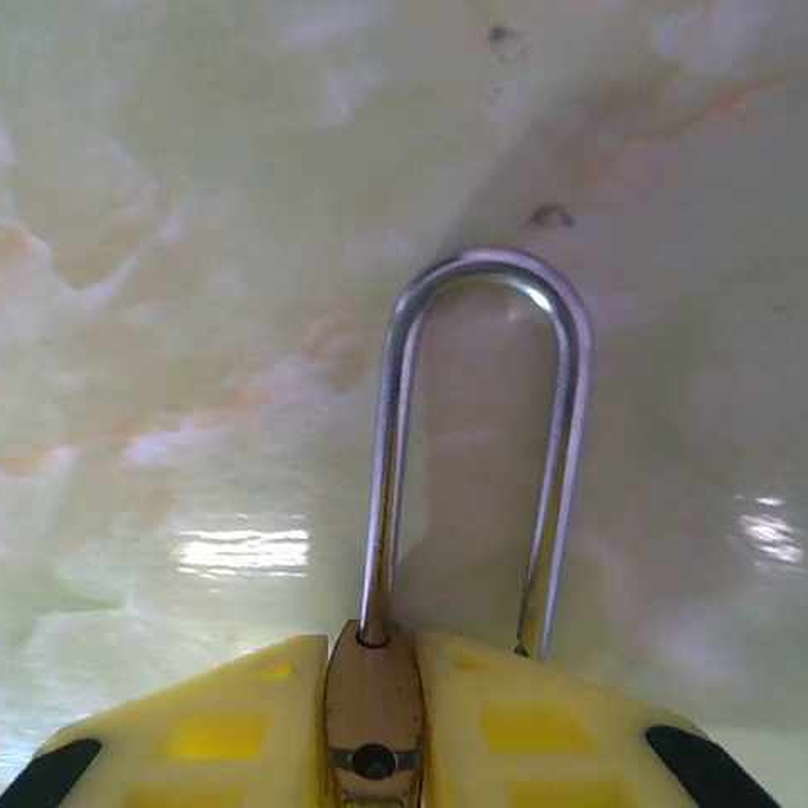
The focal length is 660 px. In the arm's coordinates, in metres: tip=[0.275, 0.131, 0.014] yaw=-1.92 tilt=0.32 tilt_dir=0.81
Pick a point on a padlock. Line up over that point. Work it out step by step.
Padlock: pixel (372, 704)
Where the gripper would land: (372, 661)
Error right in the image: about 0.003 m
Error up in the image: about 0.003 m
Image right, in the arm's axes = (cos(yaw), sin(yaw)) = (cos(-1.92), sin(-1.92)) = (-0.342, -0.940)
Image up, in the arm's axes = (-sin(yaw), cos(yaw)) = (0.940, -0.342)
Move = error right * image right + error up * image up = 0.003 * (-0.342, -0.940) + 0.003 * (0.940, -0.342) = (0.002, -0.004) m
Goal = tip + move = (0.275, 0.131) + (0.002, -0.004) = (0.277, 0.127) m
Distance to move = sqrt(0.002^2 + (-0.004)^2) = 0.004 m
Lined up to begin with (within 0.02 m)? 0.004 < 0.02, so yes
